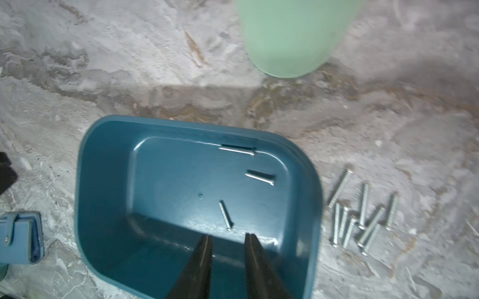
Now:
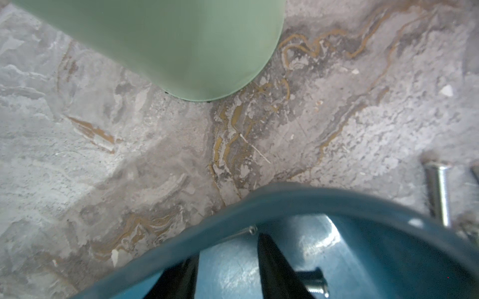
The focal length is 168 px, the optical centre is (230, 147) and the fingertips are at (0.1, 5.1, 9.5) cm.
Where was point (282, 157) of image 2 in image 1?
[284, 125]
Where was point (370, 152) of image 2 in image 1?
[325, 148]
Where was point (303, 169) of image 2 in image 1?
[290, 137]
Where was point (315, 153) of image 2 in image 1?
[300, 133]
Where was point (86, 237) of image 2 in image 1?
[160, 102]
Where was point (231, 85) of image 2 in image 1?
[282, 73]
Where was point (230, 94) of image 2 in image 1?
[278, 77]
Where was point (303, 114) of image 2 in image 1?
[307, 111]
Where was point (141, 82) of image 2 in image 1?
[236, 38]
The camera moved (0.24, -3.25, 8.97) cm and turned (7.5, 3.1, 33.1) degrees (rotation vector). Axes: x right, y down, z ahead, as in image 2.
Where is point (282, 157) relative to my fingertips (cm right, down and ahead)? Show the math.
Same point in image 1: (284, 125)
Lens distortion: small
Without the rotation = (284, 125) rotated by (-7.5, -3.1, -33.1) degrees = (260, 124)
Parallax in y = 124 − 157 = -33 px
Pixels from centre = 124 − 147 = -23 px
Depth = (focal length × move down − pixels from centre × move ahead) ÷ parallax = (168 × (-3.25) − (-23) × 8.97) ÷ (-33) = (-546 − (-206.31)) ÷ (-33) = -339.69 ÷ (-33) = 10.3 cm
Right of the camera = (x − centre x) × depth ÷ focal length = (282 − 230) × 10.3 ÷ 168 = 3.2 cm
Down from the camera = (y − centre y) × depth ÷ focal length = (157 − 147) × 10.3 ÷ 168 = 0.6 cm
Offset = (right, down, depth) − fingertips = (3.2, 0.6, 10.3) − (0.1, 5.1, 9.5) = (3.1, -4.5, 0.8) cm
If I closed now, would that point be between the fingertips? no
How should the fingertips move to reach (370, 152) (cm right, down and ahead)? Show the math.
Same point in image 1: (325, 148)
Lens distortion: small
Without the rotation = (325, 148) rotated by (-7.5, -3.1, -33.1) degrees = (305, 121)
Parallax in x = 305 − 370 = -65 px
Pixels from centre = 305 − 230 = 75 px
Depth = (focal length × move right − pixels from centre × move ahead) ÷ parallax = (168 × 0.24 − 75 × 8.97) ÷ (-65) = (40.32 − 672.75) ÷ (-65) = -632.43 ÷ (-65) = 9.7 cm
Right of the camera = (x − centre x) × depth ÷ focal length = (370 − 230) × 9.7 ÷ 168 = 8.1 cm
Down from the camera = (y − centre y) × depth ÷ focal length = (152 − 147) × 9.7 ÷ 168 = 0.3 cm
Offset = (right, down, depth) − fingertips = (8.1, 0.3, 9.7) − (0.1, 5.1, 9.5) = (8.0, -4.8, 0.2) cm
If I closed now, would that point be between the fingertips? no
